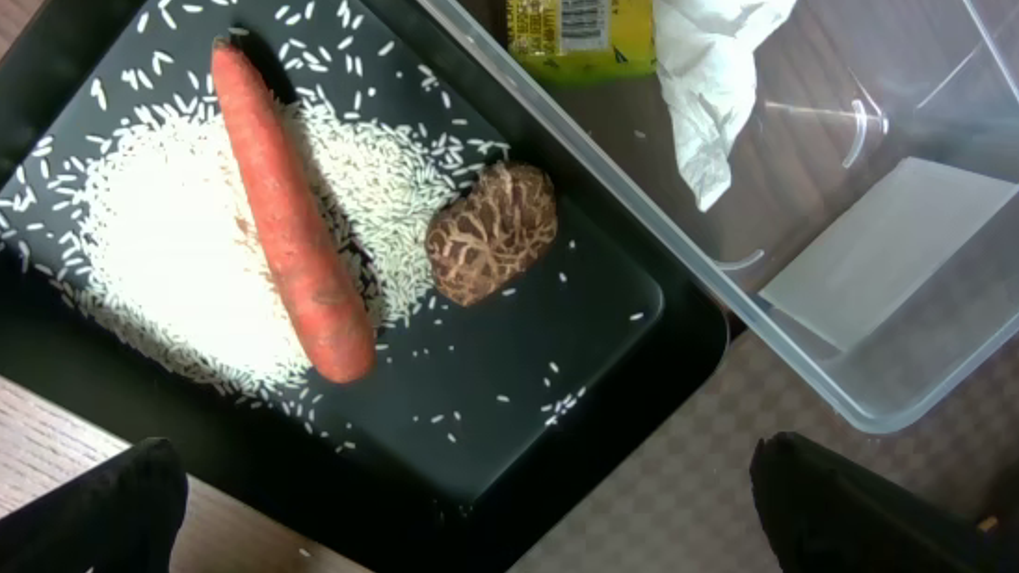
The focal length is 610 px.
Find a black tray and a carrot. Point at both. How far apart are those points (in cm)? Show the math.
Black tray: pixel (432, 506), depth ≈ 30.9 cm
Carrot: pixel (324, 306), depth ≈ 23.0 cm
Gap in the image plane ≈ 11.6 cm
Depth gap = 30.9 - 23.0 = 7.9 cm
Distance = √(gap in the image plane² + depth gap²) = √(11.6² + 7.9²) = 14.0 cm
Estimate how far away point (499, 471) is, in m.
0.310
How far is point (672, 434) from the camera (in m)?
0.323
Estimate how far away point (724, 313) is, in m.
0.254
